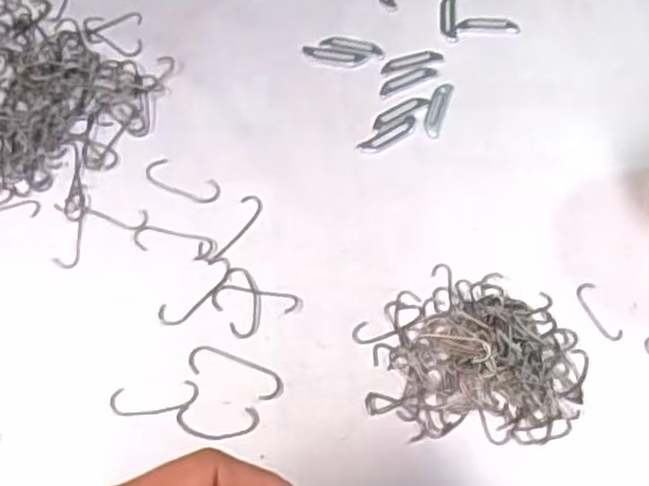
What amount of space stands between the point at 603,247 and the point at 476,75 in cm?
13.4

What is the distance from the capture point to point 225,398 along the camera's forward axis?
35.4 cm

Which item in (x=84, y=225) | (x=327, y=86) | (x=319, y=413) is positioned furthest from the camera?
(x=327, y=86)

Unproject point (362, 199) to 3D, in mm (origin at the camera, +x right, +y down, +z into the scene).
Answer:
(22, -25, 408)

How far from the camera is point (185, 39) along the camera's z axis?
45.5cm

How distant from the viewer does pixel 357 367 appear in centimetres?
36.4

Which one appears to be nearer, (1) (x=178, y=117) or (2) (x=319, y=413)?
(2) (x=319, y=413)

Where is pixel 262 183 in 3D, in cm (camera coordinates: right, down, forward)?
(-3.6, -3.4, 41.1)

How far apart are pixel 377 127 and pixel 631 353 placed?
0.189 m

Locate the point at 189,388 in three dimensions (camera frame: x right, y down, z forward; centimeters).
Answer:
(-6.7, 7.3, 35.7)

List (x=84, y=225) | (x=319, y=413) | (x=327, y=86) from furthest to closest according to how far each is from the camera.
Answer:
1. (x=327, y=86)
2. (x=84, y=225)
3. (x=319, y=413)

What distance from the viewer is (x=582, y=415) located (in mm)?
353

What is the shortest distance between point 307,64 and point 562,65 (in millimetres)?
162

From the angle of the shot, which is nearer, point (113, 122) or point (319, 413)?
point (319, 413)

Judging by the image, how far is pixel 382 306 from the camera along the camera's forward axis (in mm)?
379

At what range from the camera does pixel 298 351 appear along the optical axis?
367 millimetres

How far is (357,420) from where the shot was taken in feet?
1.154

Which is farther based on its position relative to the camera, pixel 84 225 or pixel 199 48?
pixel 199 48

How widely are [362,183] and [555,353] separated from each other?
0.140m

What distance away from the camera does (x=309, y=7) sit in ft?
1.551

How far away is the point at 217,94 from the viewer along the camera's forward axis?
1.437ft

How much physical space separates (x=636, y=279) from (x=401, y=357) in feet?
0.454

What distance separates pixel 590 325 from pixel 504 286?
49 mm
